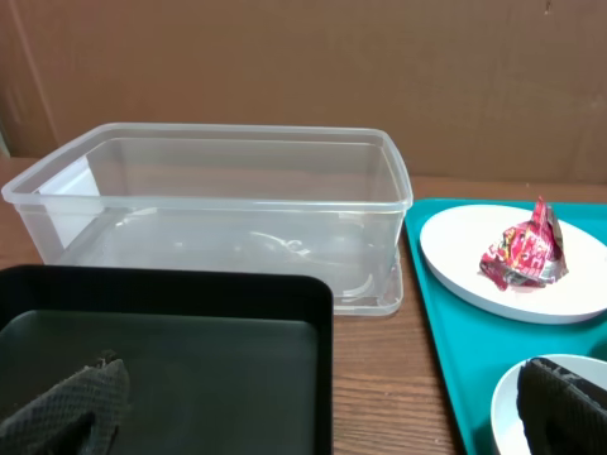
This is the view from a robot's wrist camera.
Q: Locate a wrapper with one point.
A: x=530, y=244
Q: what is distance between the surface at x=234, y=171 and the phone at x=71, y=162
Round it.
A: Not in frame.
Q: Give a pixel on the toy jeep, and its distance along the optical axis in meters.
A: Toy jeep not found.
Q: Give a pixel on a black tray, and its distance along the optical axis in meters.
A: x=135, y=354, 0.31 metres
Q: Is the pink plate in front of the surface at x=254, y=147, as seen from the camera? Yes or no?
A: Not in view.
